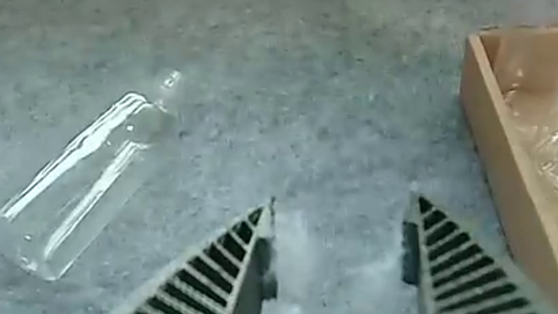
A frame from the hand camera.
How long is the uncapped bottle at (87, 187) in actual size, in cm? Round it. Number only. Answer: 11
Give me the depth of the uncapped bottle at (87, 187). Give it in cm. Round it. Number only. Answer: 29
